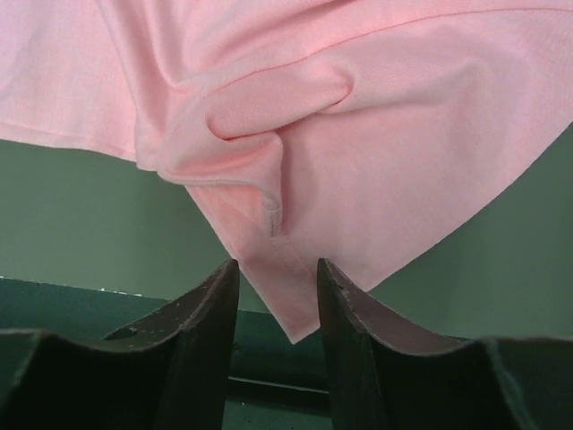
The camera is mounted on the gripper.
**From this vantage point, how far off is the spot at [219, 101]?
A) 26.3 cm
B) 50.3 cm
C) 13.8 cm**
C) 13.8 cm

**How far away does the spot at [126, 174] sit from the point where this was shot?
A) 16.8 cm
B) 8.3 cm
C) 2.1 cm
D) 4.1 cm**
A) 16.8 cm

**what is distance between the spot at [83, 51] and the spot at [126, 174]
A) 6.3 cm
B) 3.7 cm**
A) 6.3 cm

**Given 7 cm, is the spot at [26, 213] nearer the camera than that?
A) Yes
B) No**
B) No

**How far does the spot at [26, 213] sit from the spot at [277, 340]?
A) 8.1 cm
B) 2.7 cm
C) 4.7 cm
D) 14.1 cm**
D) 14.1 cm

